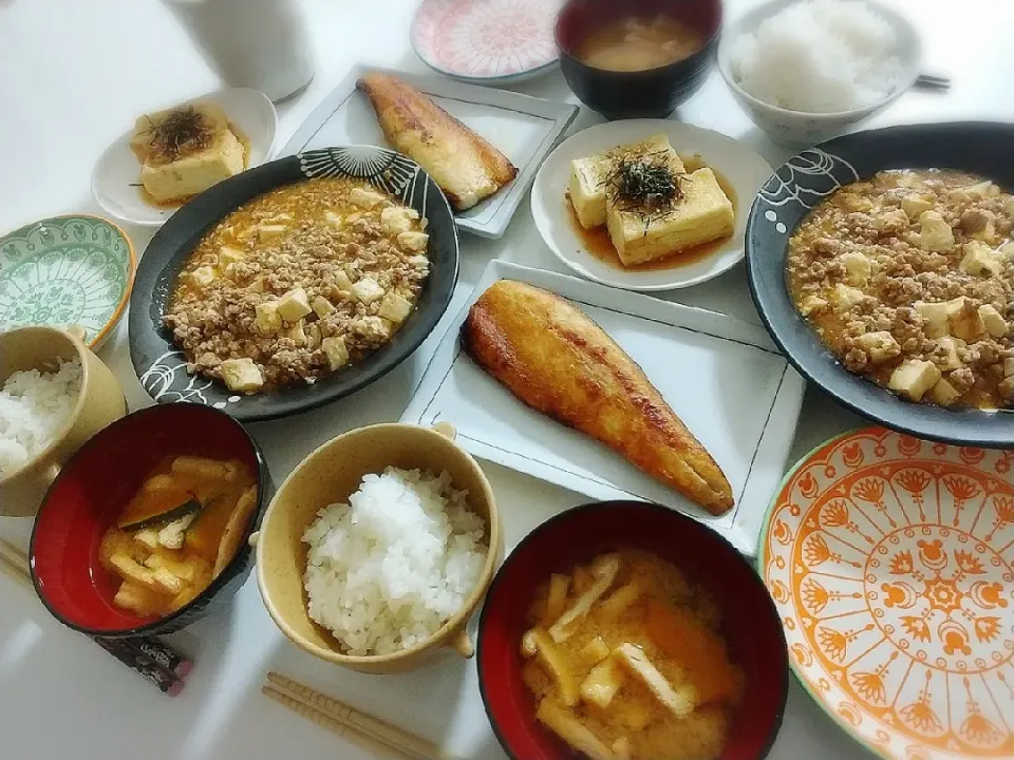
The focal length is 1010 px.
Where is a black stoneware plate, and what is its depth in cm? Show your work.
Position in the image: (231, 196)
Edge pixels: (130, 355), (447, 206)
Span in pixels = sqrt((447 - 130)^2 + (355 - 206)^2) = 350 px
True span: about 21.0 cm
Distance = focal length * true span / span in pixels = 1010 * 21.0 / 350 = 60.6 cm
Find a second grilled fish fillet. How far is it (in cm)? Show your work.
Position in the image: (588, 385)
Edge pixels: (479, 299), (732, 501)
Span in pixels = sqrt((732 - 479)^2 + (501 - 299)^2) = 324 px
True span: about 17.6 cm
Distance = focal length * true span / span in pixels = 1010 * 17.6 / 324 = 54.9 cm
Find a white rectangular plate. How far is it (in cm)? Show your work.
Position in the image: (674, 362)
Edge pixels: (424, 378), (797, 419)
Span in pixels = sqrt((797 - 424)^2 + (419 - 378)^2) = 375 px
True span: about 20.4 cm
Distance = focal length * true span / span in pixels = 1010 * 20.4 / 375 = 54.9 cm
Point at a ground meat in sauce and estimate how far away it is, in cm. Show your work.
Position in the image: (289, 263)
Edge pixels: (173, 339), (425, 221)
Span in pixels = sqrt((425 - 173)^2 + (339 - 221)^2) = 278 px
True span: about 16.7 cm
Distance = focal length * true span / span in pixels = 1010 * 16.7 / 278 = 60.7 cm
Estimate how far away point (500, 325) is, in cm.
57.2
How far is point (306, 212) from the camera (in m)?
0.65
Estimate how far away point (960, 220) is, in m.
0.55
